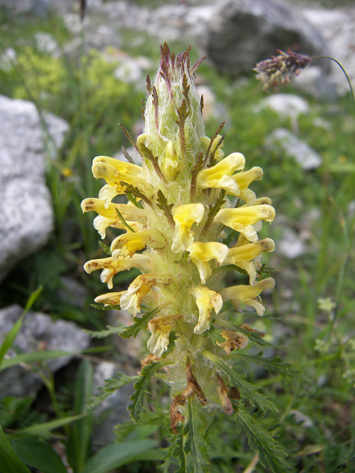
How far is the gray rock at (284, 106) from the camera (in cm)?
41.5
